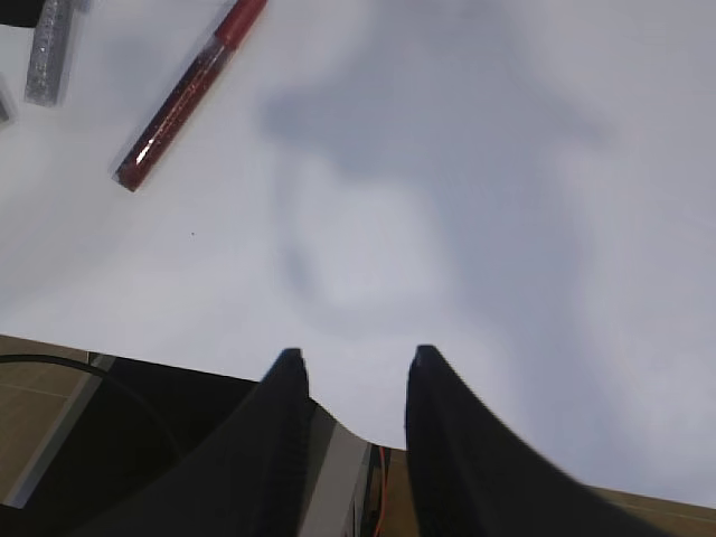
### The spot at [274, 65]: how much farther than the spot at [424, 414], in mm? Answer in a sentence.
It's 208 millimetres farther away.

### Roughly how far is the spot at [274, 65] from the spot at [534, 396] in the actual scene, in mm? Tell me briefly.
Looks like 237 millimetres.

### 200 millimetres — is the spot at [534, 396] closer than that to the camera? Return a boolean.
false

### Estimate the camera's range to the spot at [391, 318]. I need it in mm. Answer in a sentence.
I'd estimate 317 millimetres.

### Is the spot at [454, 477] less than 200 millimetres away from where the picture was taken? Return a boolean.
true

